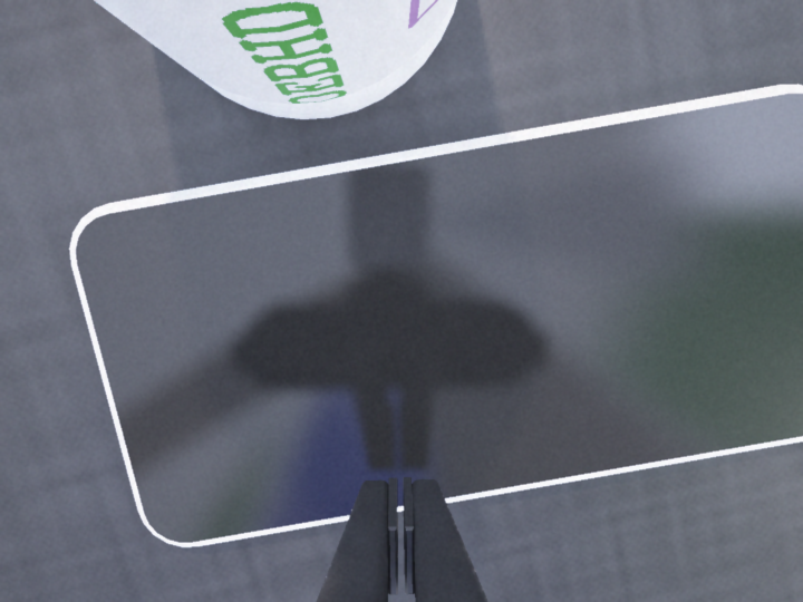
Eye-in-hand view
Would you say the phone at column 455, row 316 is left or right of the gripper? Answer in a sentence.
The phone at column 455, row 316 lies to the gripper's right.
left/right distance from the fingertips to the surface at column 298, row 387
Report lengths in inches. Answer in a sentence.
Centering the tool tip on the surface at column 298, row 387 calls for a sideways translation of 0.8 in to the left.
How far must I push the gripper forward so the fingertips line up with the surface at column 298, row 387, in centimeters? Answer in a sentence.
Along where the gripper points, the separation between its tips and the surface at column 298, row 387 is 1.3 cm.
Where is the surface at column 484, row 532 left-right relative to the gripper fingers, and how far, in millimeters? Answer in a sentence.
Compared with the fingertips, the surface at column 484, row 532 sits off to the side by 20 mm to the right.
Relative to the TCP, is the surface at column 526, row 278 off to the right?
yep
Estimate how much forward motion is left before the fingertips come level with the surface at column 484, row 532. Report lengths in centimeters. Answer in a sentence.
The surface at column 484, row 532 lies ahead of the gripper tips, along the gripper axis, by 2.1 cm.
